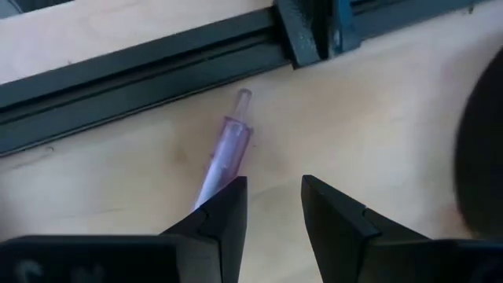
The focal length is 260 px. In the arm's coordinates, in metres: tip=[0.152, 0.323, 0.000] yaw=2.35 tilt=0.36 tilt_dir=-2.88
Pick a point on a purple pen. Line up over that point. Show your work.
Purple pen: pixel (224, 153)
Spot straight below the gripper: (274, 186)
Offset right in the image ≈ -0.022 m
Offset up in the image ≈ 0.015 m
Image right, in the arm's axes = (cos(yaw), sin(yaw)) = (cos(2.35), sin(2.35)) = (-0.703, 0.711)
Image up, in the arm's axes = (-sin(yaw), cos(yaw)) = (-0.711, -0.703)
Move = offset right × image right + offset up × image up = -0.022 × (-0.703, 0.711) + 0.015 × (-0.711, -0.703) = (0.005, -0.026) m
New position = tip + move = (0.152, 0.323) + (0.005, -0.026) = (0.157, 0.297) m
Distance to move = √(0.005² + (-0.026)²) = 0.026 m
Lined up before moving (within 0.02 m)? 0.026 ≥ 0.02, so no
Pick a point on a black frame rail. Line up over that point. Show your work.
Black frame rail: pixel (157, 67)
Spot straight below the gripper: (274, 186)
Offset right in the image ≈ -0.046 m
Offset up in the image ≈ 0.045 m
Image right, in the arm's axes = (cos(yaw), sin(yaw)) = (cos(2.35), sin(2.35)) = (-0.703, 0.711)
Image up, in the arm's axes = (-sin(yaw), cos(yaw)) = (-0.711, -0.703)
Move = offset right × image right + offset up × image up = -0.046 × (-0.703, 0.711) + 0.045 × (-0.711, -0.703) = (0.000, -0.064) m
New position = tip + move = (0.152, 0.323) + (0.000, -0.064) = (0.152, 0.259) m
Distance to move = √(0.000² + (-0.064)²) = 0.064 m
Lined up before moving (within 0.02 m)? 0.064 ≥ 0.02, so no
